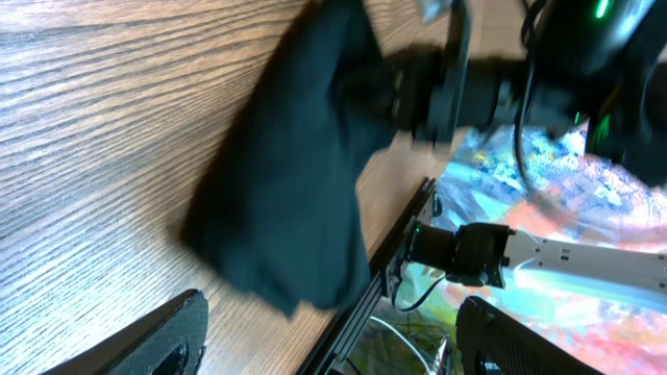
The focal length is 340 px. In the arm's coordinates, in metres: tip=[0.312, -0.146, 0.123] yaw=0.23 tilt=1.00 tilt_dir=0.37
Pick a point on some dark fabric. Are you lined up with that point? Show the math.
Dark fabric: pixel (272, 228)
Spot straight below the gripper: (98, 203)
Gap right in the picture ≈ 0.091 m
Gap up in the picture ≈ -0.043 m
Picture right, in the arm's axes = (cos(yaw), sin(yaw)) = (cos(0.23), sin(0.23)) = (0.974, 0.228)
Picture up, in the arm's axes = (-sin(yaw), cos(yaw)) = (-0.228, 0.974)
Move = gap right · picture right + gap up · picture up = 0.091 · (0.974, 0.228) + (-0.043) · (-0.228, 0.974) = (0.098, -0.021) m
New position = tip + move = (0.312, -0.146) + (0.098, -0.021) = (0.410, -0.167) m
Length of the move = √(0.098² + (-0.021)²) = 0.100 m
Lined up (within 0.02 m)? 0.100 ≥ 0.02, so no
